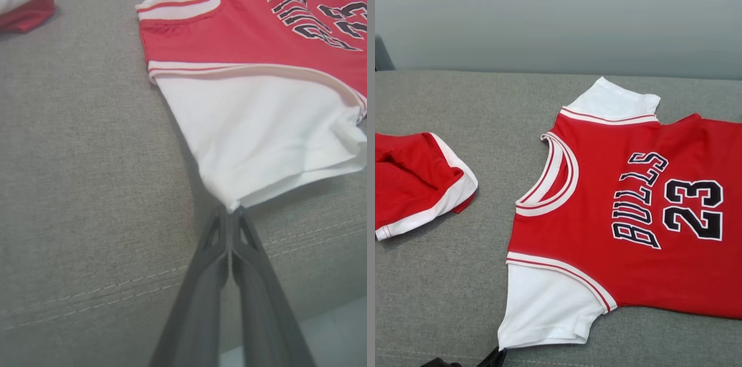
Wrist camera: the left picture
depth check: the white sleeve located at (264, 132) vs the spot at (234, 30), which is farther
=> The spot at (234, 30)
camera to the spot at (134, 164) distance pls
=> Approximately 14.9 centimetres
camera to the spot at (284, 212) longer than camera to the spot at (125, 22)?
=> No
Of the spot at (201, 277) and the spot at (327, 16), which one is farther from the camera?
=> The spot at (327, 16)
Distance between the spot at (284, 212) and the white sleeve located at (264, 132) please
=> Approximately 5.0 centimetres
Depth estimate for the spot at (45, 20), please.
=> Approximately 21.2 centimetres
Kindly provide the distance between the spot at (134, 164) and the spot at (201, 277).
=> Approximately 9.4 centimetres
